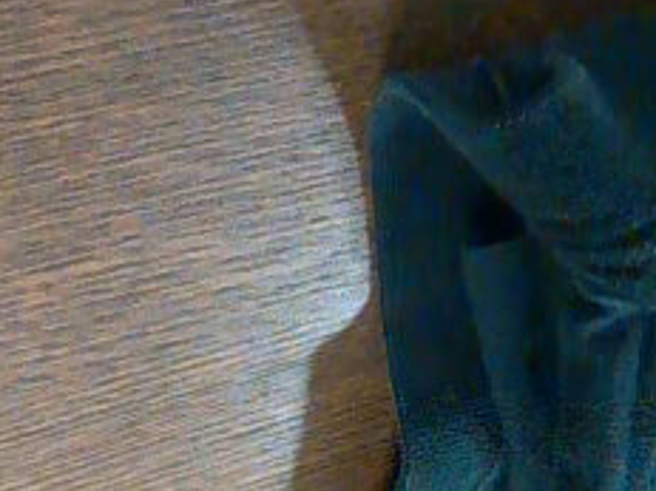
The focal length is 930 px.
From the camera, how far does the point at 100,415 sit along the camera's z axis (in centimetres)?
14.2

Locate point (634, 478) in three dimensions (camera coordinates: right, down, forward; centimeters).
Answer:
(4.3, 3.3, 13.8)

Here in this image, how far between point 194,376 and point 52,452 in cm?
2.6

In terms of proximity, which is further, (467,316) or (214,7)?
(467,316)

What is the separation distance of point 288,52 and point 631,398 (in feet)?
0.22

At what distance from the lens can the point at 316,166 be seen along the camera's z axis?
14.0 cm

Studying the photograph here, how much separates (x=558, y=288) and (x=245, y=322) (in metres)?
0.05

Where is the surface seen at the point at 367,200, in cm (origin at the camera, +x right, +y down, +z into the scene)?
(0.5, -0.7, 14.5)

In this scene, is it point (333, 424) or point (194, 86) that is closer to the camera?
point (194, 86)

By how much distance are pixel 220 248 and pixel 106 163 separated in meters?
0.02

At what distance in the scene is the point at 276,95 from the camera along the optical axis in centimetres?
13.3

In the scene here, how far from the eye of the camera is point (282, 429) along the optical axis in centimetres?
15.6

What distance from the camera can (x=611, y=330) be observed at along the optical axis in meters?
0.13

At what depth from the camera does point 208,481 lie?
0.15m

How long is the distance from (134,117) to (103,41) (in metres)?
0.01

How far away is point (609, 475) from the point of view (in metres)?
0.14

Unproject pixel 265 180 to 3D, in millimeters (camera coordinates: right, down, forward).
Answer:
(-10, -10, 137)

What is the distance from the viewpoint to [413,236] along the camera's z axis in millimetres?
140

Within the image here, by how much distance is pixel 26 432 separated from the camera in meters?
0.14

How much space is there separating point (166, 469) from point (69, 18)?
75mm
